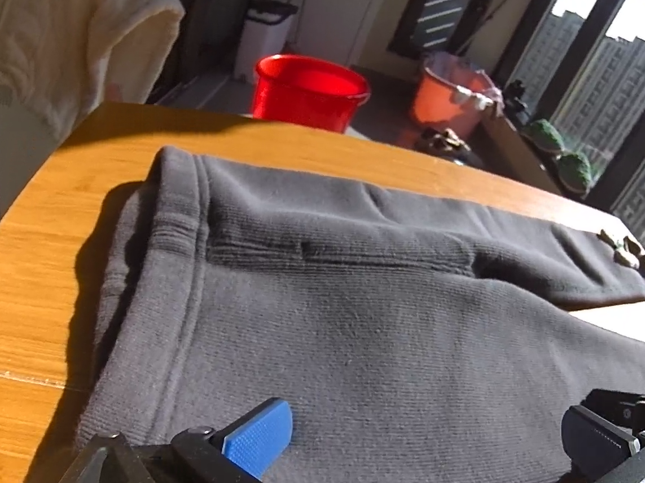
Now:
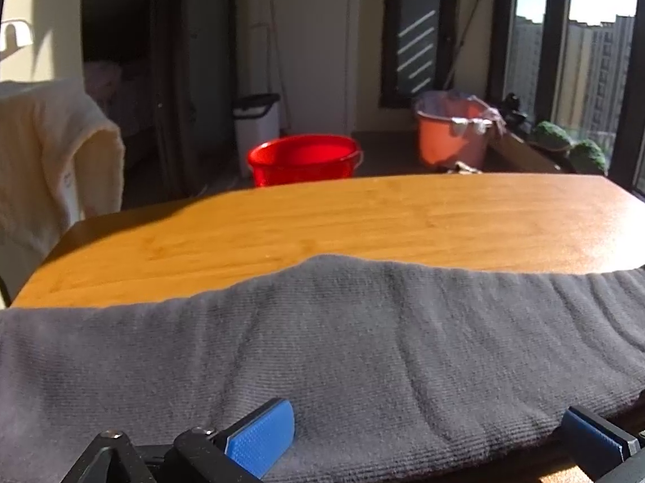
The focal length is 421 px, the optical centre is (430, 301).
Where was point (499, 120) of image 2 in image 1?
[500, 102]
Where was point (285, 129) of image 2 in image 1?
[290, 43]
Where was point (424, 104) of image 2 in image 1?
[433, 62]
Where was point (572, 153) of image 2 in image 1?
[562, 160]
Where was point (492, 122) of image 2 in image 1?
[493, 102]
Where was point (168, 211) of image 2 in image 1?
[218, 119]
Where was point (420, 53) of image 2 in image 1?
[446, 12]
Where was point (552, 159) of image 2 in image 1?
[539, 157]
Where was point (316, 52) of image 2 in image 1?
out of view
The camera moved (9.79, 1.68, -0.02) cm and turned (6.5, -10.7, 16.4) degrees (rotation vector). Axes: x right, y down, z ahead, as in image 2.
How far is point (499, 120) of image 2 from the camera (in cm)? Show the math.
In image 1: (500, 102)
Lens distortion: too large to triangulate
Depth: about 201.3 cm
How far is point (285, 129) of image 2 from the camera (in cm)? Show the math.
In image 1: (290, 43)
Lens distortion: too large to triangulate
Depth: about 215.5 cm
